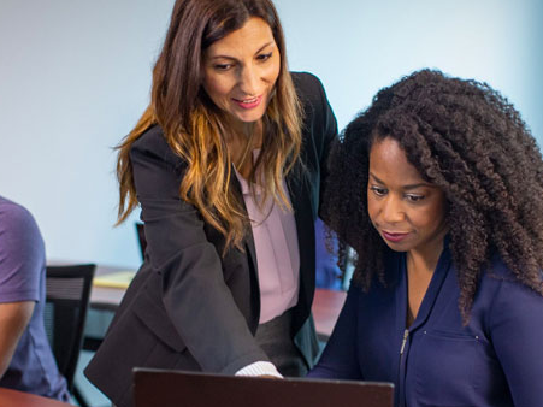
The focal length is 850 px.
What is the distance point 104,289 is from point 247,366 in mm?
2023

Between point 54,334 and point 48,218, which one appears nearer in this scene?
point 54,334

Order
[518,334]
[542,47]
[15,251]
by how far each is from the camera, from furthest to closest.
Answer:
1. [542,47]
2. [15,251]
3. [518,334]

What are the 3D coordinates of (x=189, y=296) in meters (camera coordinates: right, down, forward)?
(-0.15, 0.17, 1.52)

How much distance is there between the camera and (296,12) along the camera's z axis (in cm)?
479

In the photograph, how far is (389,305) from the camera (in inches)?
64.3

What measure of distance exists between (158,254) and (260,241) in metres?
0.26

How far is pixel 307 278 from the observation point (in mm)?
1779

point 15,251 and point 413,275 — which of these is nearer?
point 413,275

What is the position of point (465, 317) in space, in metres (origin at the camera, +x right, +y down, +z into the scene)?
(0.33, 0.20, 1.47)

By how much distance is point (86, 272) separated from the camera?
236 cm

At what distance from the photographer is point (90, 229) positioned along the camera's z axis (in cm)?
432

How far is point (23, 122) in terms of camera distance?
13.0 feet

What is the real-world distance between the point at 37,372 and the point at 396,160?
1175mm

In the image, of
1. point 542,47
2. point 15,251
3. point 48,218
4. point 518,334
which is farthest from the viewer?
point 542,47

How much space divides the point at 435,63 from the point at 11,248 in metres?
3.96

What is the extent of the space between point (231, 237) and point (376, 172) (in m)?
0.31

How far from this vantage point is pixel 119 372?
169cm

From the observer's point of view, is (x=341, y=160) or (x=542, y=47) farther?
(x=542, y=47)

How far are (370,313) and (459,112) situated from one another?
437mm

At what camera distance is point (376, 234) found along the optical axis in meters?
1.68

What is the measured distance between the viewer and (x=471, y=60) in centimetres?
573

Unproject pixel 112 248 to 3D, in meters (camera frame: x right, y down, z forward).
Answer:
(-0.84, 0.24, 4.42)
